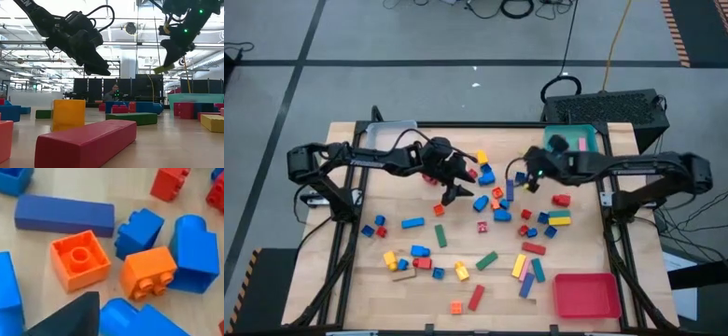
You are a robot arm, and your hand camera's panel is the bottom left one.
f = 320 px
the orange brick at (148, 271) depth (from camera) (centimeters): 21.3
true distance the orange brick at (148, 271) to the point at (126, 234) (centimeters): 3.3
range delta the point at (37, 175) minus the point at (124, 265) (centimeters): 6.7
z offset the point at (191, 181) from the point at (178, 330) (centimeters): 12.6
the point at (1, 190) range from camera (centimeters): 26.6
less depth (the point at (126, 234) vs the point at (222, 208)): point at (126, 234)
